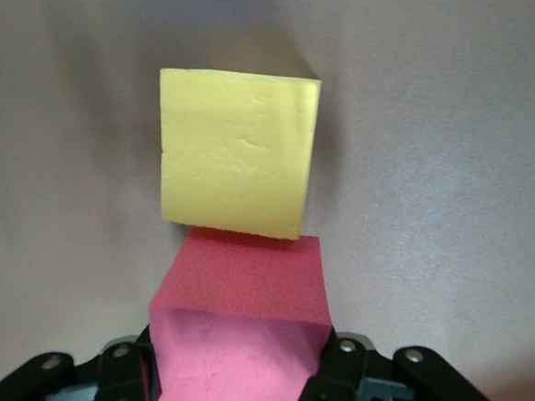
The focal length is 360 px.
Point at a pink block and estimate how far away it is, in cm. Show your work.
Position in the image: (241, 320)
Endpoints: (150, 314), (328, 314)
Size in the image = 328 − 150 = 178 px
True size ≈ 6.1 cm
Depth = focal length × true size / size in the image = 360 × 6.1 / 178 = 12.3 cm
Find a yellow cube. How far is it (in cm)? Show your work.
Position in the image: (237, 130)
Endpoints: (226, 230), (241, 73)
Size in the image = √((241 − 226)² + (230 − 73)²) = 158 px
True size ≈ 6.2 cm
Depth = focal length × true size / size in the image = 360 × 6.2 / 158 = 14.1 cm
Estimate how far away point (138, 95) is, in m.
0.199
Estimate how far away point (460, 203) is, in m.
0.188
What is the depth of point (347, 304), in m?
0.215
